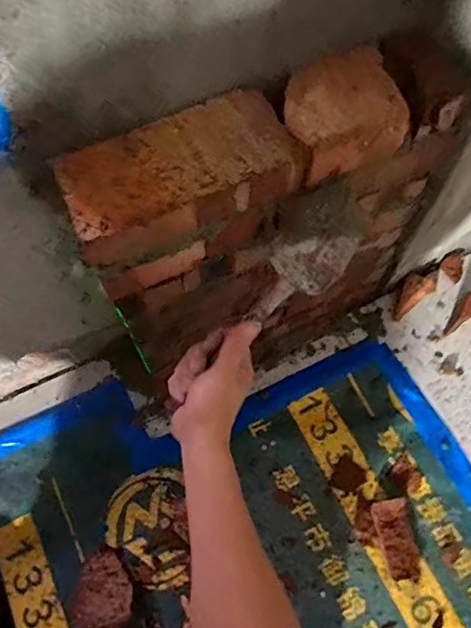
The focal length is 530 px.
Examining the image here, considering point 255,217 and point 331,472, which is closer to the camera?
point 255,217

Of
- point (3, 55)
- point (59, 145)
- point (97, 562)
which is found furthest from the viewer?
point (97, 562)

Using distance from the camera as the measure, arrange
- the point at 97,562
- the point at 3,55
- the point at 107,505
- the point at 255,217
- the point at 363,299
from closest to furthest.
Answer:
1. the point at 3,55
2. the point at 255,217
3. the point at 97,562
4. the point at 107,505
5. the point at 363,299

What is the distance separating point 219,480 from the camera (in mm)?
497

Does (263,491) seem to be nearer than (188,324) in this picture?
No

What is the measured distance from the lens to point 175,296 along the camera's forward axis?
60.0 cm

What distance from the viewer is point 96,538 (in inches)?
30.91

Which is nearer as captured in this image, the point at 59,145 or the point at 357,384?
the point at 59,145

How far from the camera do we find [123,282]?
1.673 feet

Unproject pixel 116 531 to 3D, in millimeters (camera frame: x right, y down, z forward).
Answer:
(-180, 329, 790)

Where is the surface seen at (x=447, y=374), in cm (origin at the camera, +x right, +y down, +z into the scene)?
(35.1, 10.0, 88.5)

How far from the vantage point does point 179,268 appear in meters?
0.541

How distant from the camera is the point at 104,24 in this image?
40.5cm

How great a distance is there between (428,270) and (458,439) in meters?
0.294

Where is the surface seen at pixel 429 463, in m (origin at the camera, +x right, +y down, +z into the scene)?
(0.301, 0.232, 0.827)

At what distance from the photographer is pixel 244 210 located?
1.661 feet

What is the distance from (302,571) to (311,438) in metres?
0.192

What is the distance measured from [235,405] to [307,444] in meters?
0.351

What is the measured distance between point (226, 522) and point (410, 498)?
41.9 centimetres

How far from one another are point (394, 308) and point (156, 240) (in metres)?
0.562

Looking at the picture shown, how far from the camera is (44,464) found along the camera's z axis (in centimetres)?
82.6

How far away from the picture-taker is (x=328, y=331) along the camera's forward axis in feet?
3.010

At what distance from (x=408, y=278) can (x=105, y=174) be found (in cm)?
61.9
